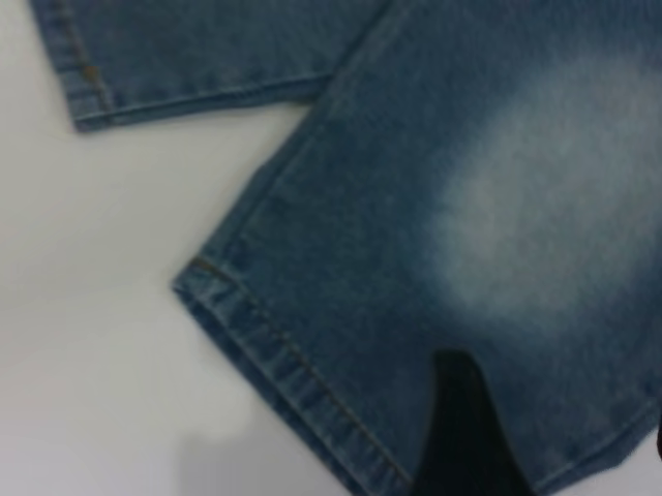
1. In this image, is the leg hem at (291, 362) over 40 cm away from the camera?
no
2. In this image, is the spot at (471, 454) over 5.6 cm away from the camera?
yes
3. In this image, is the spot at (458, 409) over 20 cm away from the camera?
no
